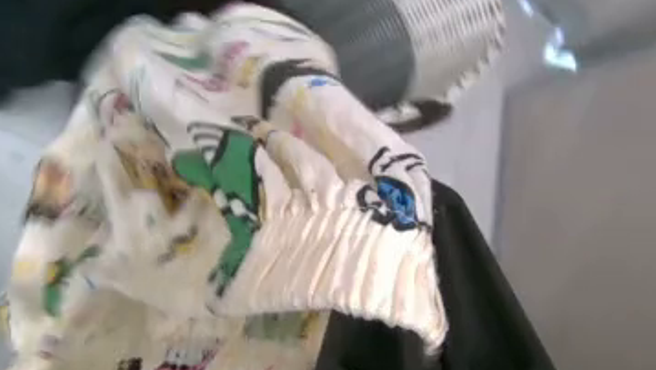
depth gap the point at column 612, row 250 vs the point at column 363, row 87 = 0.19 metres
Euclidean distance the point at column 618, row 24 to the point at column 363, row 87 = 0.99 metres
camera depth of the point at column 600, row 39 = 1.58 metres
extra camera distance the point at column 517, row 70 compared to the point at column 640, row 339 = 0.55 metres
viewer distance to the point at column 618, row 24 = 1.53 metres
